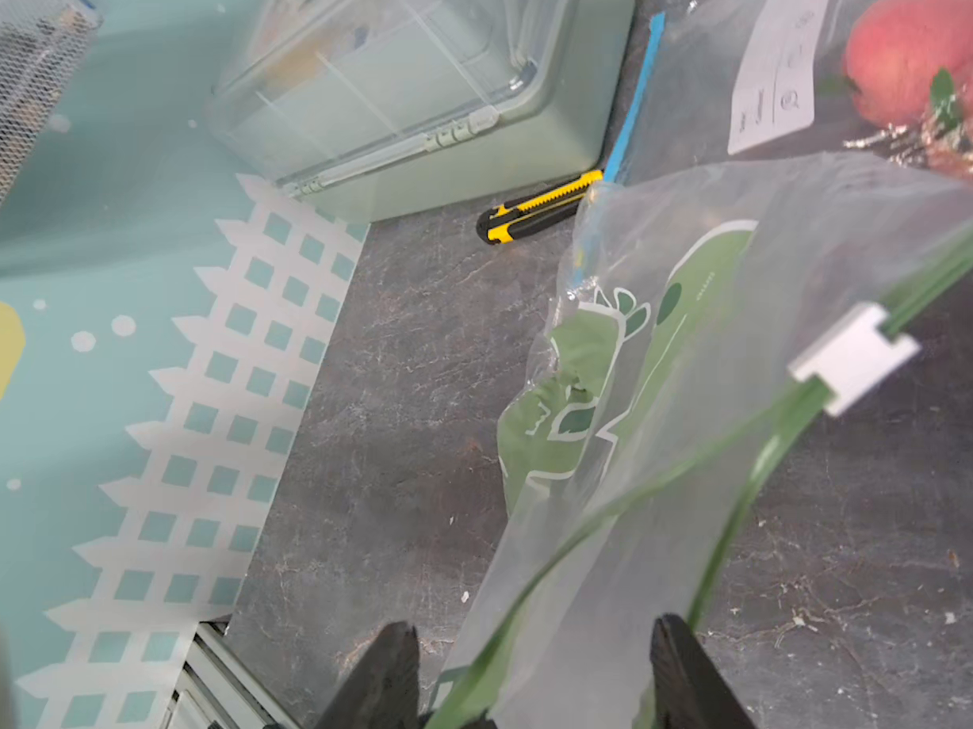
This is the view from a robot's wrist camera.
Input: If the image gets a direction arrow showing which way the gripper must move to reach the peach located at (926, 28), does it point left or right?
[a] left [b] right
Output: b
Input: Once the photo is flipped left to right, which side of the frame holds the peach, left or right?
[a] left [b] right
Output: a
